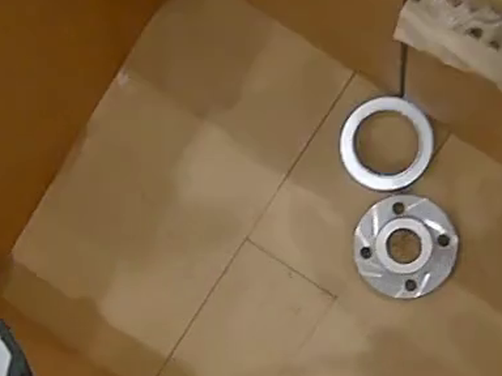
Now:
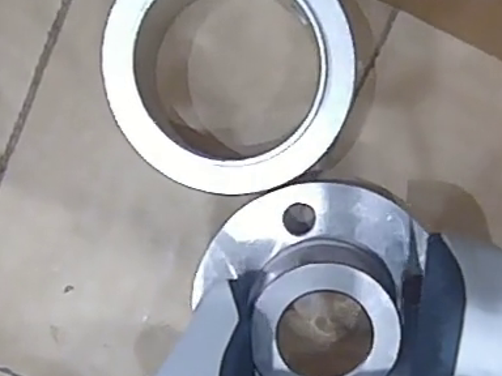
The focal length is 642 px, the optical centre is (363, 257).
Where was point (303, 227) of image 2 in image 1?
[400, 211]
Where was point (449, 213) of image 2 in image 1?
[460, 215]
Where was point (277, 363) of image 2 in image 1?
[385, 253]
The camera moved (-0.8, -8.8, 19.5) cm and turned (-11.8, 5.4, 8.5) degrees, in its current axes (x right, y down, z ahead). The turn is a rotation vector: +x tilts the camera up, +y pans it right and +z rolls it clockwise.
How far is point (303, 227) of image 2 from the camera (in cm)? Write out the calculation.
Same point in image 1: (400, 211)
Lens distortion: small
Without the rotation = (400, 211) rotated by (11.8, -5.4, -8.5) degrees = (322, 74)
Disparity in y = 74 - 227 = -153 px
Pixels from centre = 74 - 257 = -183 px
Depth = (focal length · move down - pixels from centre · move ahead) / disparity = (642 · (-8.8) - (-183) · 19.5) / (-153) = (-5649.6 - (-3568.5)) / (-153) = -2081.1 / (-153) = 13.6 cm
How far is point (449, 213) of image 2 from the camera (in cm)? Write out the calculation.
Same point in image 1: (460, 215)
Lens distortion: small
Without the rotation = (460, 215) rotated by (11.8, -5.4, -8.5) degrees = (384, 70)
Disparity in y = 70 - 213 = -143 px
Pixels from centre = 70 - 257 = -187 px
Depth = (focal length · move down - pixels from centre · move ahead) / disparity = (642 · (-8.8) - (-187) · 19.5) / (-143) = (-5649.6 - (-3646.5)) / (-143) = -2003.1 / (-143) = 14.0 cm
